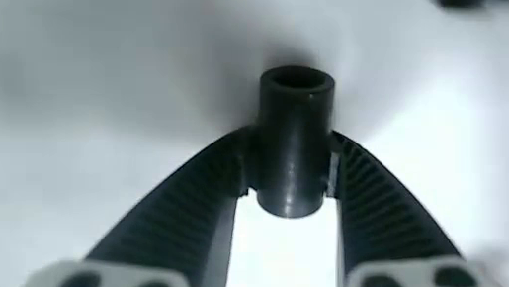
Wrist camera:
Prompt: Edge to edge, how wide is the black sleeve?
Response: Probably around 2.0 centimetres.

Prompt: how long is the thing, the black sleeve
Response: Around 4.6 centimetres, longest side.

Prompt: depth from camera for the black sleeve
Response: Looks like 12.0 centimetres.

